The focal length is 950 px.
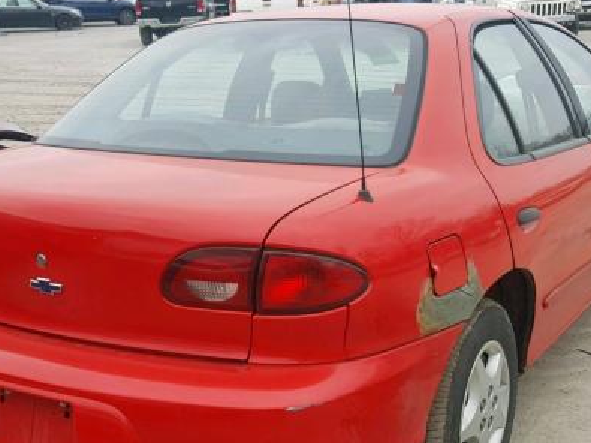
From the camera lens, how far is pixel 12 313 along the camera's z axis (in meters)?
2.58

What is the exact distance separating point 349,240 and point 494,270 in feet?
2.21

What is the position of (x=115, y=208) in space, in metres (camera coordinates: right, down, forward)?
(-0.46, -0.03, 2.43)

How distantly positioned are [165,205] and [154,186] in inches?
5.8

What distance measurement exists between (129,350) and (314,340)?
1.60ft

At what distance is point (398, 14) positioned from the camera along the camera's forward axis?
3.37 meters

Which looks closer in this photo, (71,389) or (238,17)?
(71,389)

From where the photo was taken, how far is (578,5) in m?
23.3

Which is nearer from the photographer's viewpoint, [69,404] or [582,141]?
[69,404]

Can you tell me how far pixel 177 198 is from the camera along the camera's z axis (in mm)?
2447

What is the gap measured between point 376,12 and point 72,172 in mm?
1318

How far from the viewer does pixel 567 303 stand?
11.8ft

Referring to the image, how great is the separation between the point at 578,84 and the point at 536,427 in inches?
56.4

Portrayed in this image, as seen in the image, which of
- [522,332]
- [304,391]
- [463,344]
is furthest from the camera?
[522,332]

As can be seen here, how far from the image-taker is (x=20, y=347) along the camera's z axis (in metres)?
2.51

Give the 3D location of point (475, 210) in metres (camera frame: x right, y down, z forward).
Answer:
(0.52, -0.03, 2.75)

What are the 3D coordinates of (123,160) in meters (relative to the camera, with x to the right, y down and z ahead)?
(-0.51, -0.18, 2.84)

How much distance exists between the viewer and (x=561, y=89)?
12.4 feet

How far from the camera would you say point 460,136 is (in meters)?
2.88

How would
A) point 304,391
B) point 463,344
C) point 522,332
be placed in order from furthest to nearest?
point 522,332 → point 463,344 → point 304,391

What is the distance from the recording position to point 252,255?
7.49ft

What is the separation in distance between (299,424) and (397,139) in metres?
0.96
